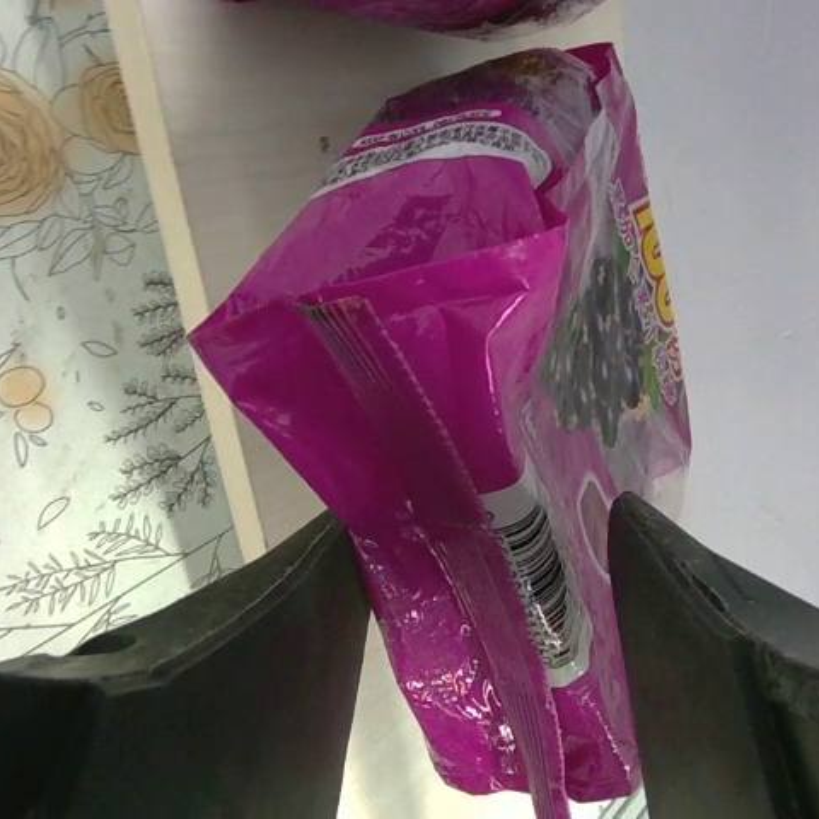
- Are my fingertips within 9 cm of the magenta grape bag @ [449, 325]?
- yes
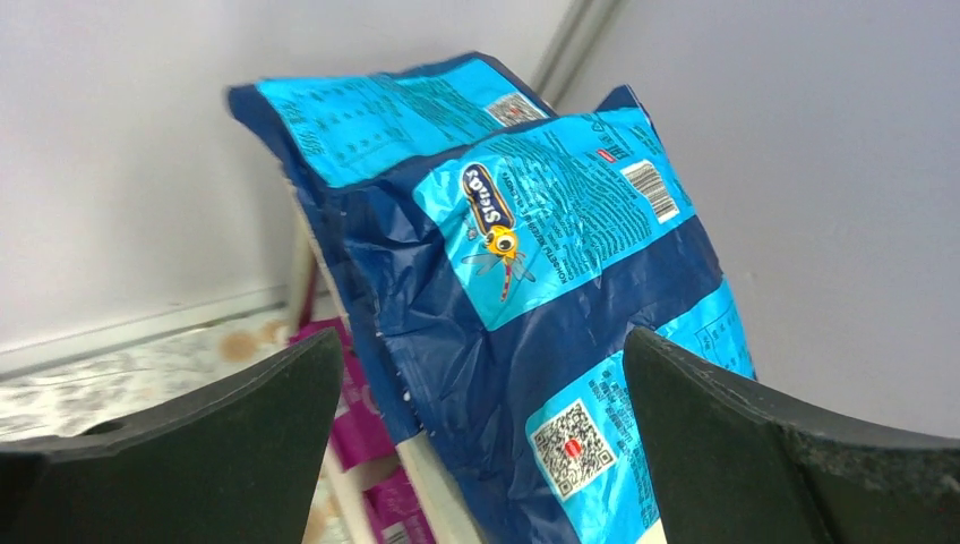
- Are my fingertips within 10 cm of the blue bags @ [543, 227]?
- yes
